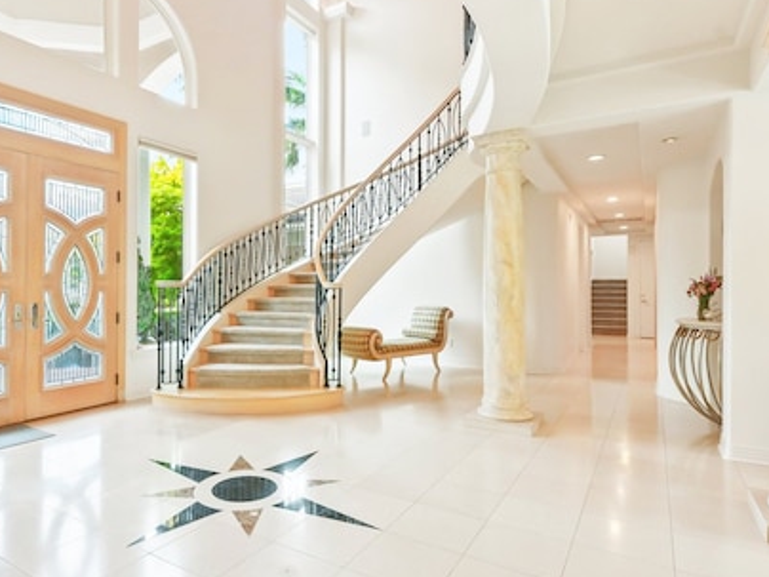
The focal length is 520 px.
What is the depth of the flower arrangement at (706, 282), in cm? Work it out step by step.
Endpoints: (686, 293), (722, 276)
Actual size ≈ 39.1 cm
Size in the image = sqrt((722 - 686)^2 + (293 - 276)^2) = 40 px
Depth = focal length * actual size / size in the image = 520 * 39.1 / 40 = 508.3 cm
